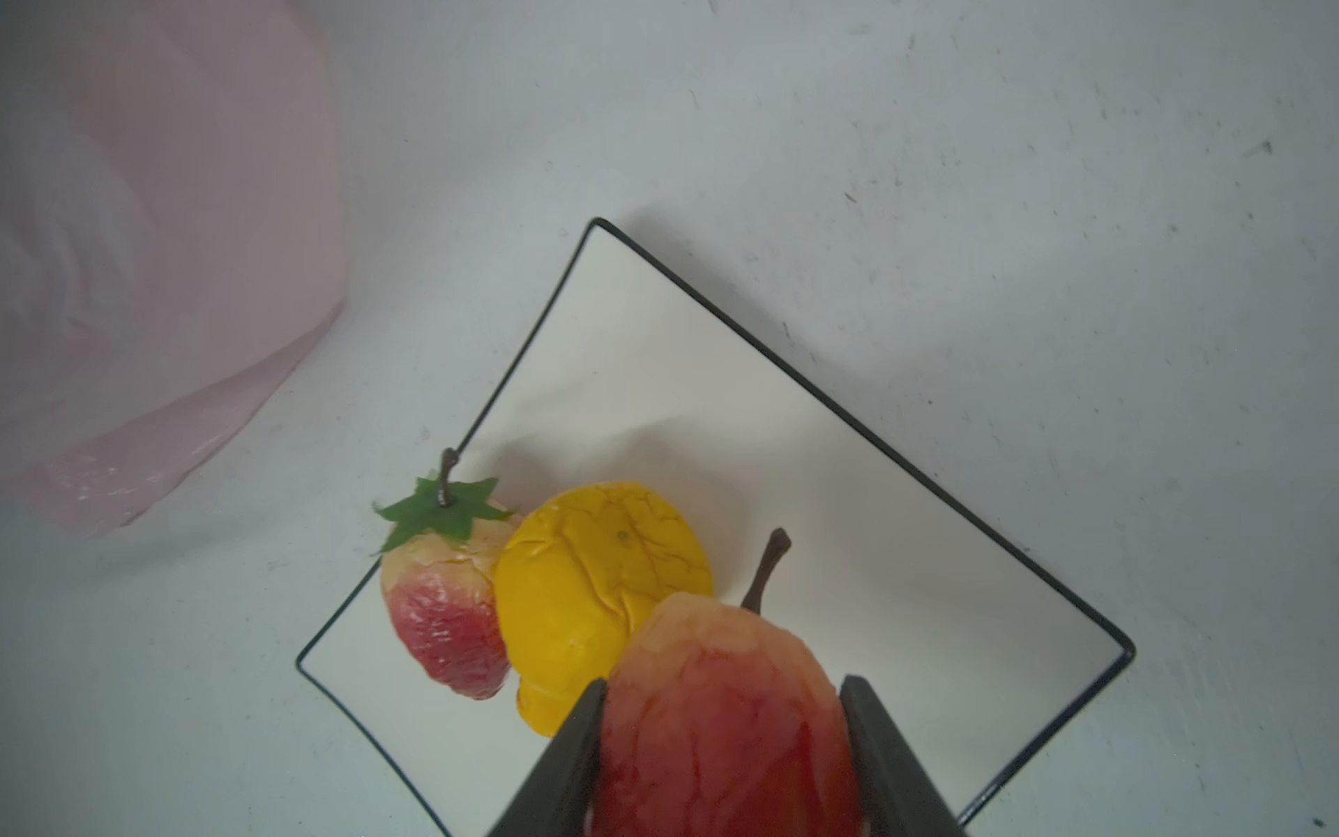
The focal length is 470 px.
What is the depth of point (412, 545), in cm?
14.3
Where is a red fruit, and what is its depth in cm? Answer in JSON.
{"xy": [722, 734], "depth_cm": 6.8}
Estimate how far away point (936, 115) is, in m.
0.17
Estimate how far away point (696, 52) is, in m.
0.20
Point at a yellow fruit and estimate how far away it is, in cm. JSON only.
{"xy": [602, 553], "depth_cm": 12.4}
